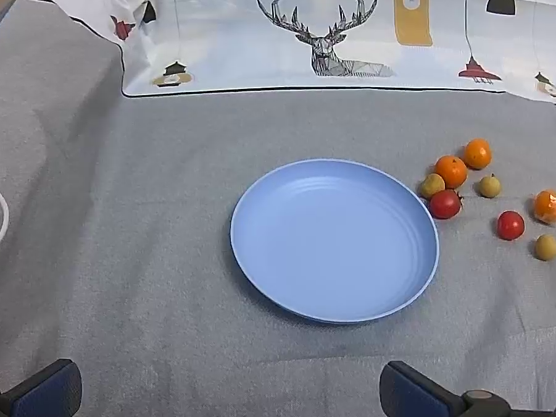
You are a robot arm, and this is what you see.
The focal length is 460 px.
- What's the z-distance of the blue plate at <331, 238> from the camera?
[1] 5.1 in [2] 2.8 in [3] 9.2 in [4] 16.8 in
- 4
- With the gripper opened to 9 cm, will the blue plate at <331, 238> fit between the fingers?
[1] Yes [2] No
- 2
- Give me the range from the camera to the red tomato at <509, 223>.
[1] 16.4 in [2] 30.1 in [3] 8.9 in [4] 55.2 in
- 1
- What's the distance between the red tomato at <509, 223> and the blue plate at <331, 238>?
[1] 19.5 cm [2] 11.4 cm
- 1
